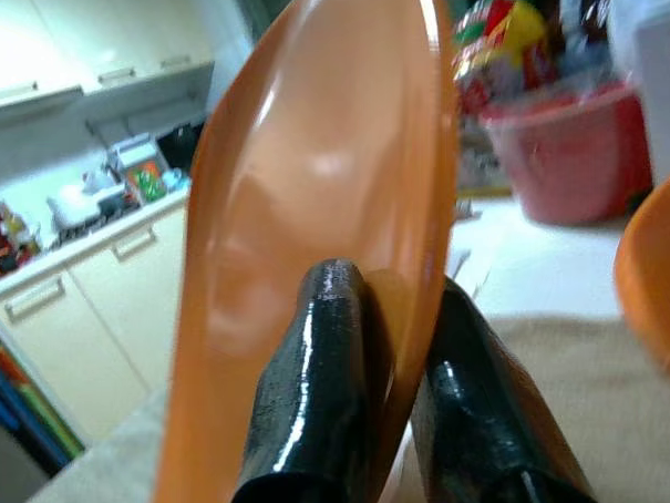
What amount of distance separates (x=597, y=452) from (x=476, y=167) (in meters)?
0.29

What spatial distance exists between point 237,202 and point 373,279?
0.12 metres

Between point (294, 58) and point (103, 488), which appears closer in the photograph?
point (294, 58)

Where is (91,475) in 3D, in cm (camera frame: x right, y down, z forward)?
(-14.4, 13.3, 26.7)

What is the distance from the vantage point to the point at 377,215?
0.366 ft

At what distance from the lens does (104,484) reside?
25.3 centimetres

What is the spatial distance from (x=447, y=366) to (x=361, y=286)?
2.9cm

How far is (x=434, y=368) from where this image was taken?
6.3 cm

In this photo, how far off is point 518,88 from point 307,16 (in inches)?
10.41

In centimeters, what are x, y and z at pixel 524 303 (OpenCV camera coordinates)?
(11.2, 3.1, 26.4)

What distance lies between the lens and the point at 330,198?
13.5 centimetres

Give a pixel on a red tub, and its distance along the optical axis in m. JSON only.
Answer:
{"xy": [575, 152], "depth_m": 0.274}

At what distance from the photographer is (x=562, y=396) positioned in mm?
187

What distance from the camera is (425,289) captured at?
66 mm

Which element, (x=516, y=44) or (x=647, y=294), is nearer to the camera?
(x=647, y=294)

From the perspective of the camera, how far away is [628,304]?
0.15 m

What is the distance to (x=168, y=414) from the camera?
0.665 ft

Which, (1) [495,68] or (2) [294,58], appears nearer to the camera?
(2) [294,58]
